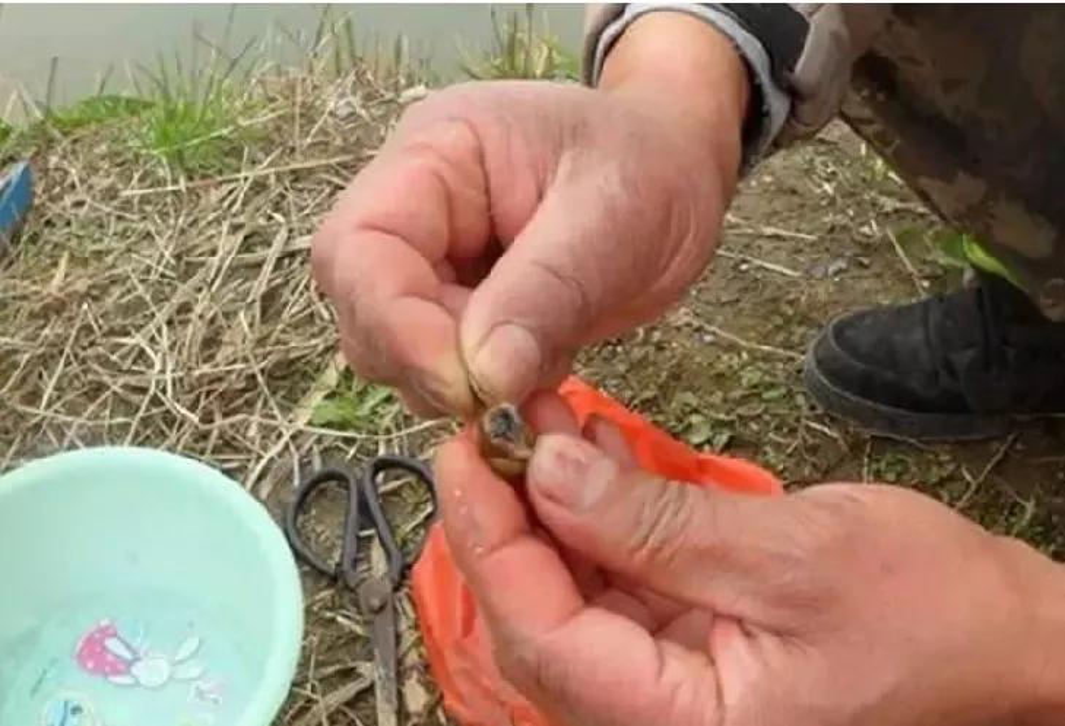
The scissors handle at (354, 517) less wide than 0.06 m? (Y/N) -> N.
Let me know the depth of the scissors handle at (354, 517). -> 1.7 m.
